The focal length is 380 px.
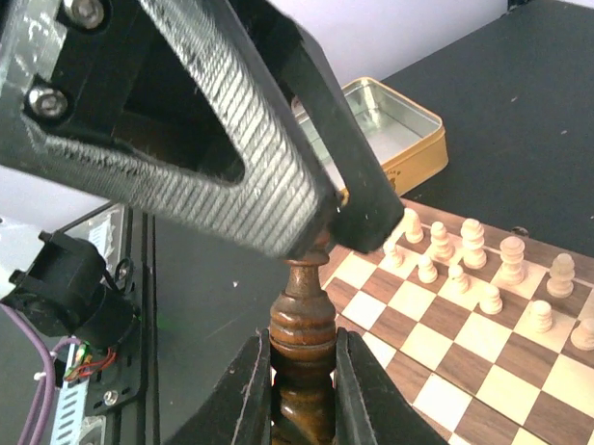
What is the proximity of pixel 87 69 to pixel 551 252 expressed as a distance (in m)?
0.344

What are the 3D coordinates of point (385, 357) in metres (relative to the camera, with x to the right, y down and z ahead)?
(0.070, 0.108, 0.301)

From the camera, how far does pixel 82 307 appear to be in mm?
374

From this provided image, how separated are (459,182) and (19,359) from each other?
61.0 centimetres

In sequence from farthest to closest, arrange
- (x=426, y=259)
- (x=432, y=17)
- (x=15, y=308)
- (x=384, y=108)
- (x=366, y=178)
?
(x=432, y=17)
(x=384, y=108)
(x=15, y=308)
(x=426, y=259)
(x=366, y=178)

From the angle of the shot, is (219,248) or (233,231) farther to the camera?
(219,248)

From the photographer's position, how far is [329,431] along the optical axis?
0.269 ft

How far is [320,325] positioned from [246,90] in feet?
0.166

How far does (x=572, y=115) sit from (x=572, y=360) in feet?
0.980

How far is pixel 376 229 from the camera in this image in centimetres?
9.9

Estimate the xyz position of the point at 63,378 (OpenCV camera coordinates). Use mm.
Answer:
(-282, 188, 446)

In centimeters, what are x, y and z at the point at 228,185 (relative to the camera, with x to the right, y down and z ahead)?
(-1.3, -0.7, 7.0)

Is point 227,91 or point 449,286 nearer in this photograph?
point 227,91

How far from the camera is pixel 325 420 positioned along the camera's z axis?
8.1 centimetres

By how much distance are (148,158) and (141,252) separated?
518mm

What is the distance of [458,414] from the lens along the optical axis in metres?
0.258

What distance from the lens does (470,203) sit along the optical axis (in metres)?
0.396

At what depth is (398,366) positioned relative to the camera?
0.293 m

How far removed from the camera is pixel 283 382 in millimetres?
82

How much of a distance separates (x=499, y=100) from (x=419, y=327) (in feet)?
1.111

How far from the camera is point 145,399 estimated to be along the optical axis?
15.35 inches

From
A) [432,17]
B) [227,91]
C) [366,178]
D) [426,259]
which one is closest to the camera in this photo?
[227,91]

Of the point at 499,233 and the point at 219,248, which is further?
the point at 219,248
